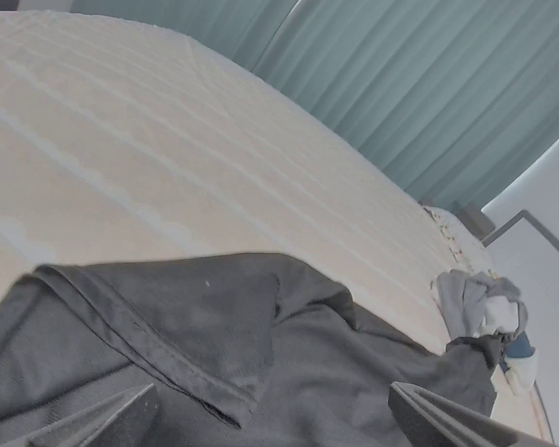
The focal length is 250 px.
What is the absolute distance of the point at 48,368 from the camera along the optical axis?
0.073 m

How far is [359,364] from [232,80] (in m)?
0.806

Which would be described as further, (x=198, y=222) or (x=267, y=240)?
(x=267, y=240)

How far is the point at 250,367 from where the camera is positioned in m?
0.126

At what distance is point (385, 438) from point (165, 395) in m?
0.170

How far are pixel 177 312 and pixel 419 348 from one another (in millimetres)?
279

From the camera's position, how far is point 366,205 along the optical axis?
1.860ft

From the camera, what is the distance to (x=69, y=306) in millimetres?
99

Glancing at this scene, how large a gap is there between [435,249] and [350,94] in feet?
3.420

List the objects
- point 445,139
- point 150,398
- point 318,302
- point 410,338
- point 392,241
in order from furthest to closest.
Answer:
1. point 445,139
2. point 392,241
3. point 410,338
4. point 318,302
5. point 150,398

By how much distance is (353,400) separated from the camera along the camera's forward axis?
0.518 feet

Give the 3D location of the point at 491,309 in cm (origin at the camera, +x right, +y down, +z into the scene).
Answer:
(40.3, 14.5, 37.2)

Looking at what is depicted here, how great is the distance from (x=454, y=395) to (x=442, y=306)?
0.221 m

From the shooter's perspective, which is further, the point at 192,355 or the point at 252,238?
the point at 252,238

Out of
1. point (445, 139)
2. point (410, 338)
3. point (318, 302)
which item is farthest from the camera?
point (445, 139)

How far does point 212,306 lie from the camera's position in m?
0.144

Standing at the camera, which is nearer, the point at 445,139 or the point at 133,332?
the point at 133,332

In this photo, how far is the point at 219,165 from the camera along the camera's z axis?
0.296 metres

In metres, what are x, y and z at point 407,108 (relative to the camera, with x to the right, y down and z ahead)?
(0.736, -0.685, 1.350)

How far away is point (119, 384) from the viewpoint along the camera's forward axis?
0.301 feet

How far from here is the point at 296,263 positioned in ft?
0.653

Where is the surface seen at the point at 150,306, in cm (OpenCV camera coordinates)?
(-6.8, 4.2, 11.8)

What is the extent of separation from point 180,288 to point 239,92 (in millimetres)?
653
